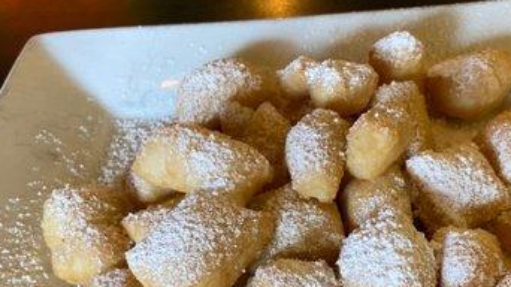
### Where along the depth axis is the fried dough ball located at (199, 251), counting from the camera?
0.384m

